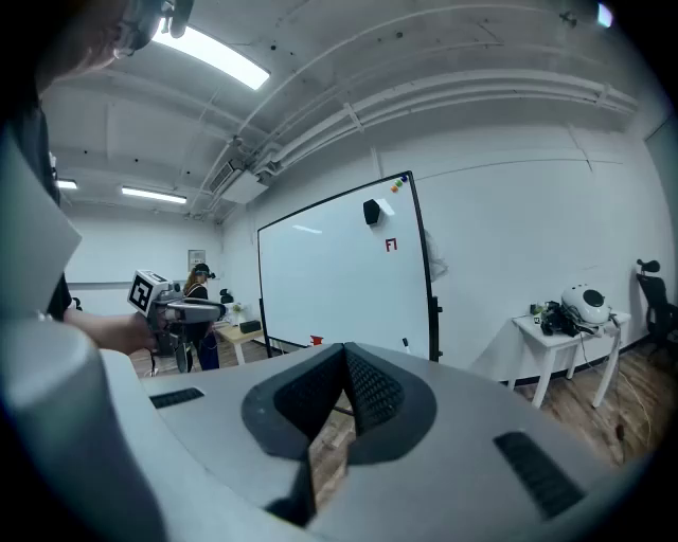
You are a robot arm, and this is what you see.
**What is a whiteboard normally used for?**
It is used for writing or drawing things that can be wiped off later.

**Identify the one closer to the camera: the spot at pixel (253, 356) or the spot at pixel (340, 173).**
spot at pixel (340, 173)

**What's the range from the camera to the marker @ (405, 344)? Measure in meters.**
0.66

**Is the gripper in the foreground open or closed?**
Its dark fingertips meet at the far end, so it looks closed, though there is a gap between the fingers nearer the camera.

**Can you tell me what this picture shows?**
It is a fisheye view past a grey gripper into a white room with a large whiteboard, a small white table with equipment on it, and people, one of whom is holding a device with a square black-and-white tag.

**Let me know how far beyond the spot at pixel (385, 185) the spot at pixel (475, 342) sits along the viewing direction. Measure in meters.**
0.44

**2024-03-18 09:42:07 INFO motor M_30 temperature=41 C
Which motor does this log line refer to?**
Motor M_30

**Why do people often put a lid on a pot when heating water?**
The lid keeps heat in, so the water boils sooner.

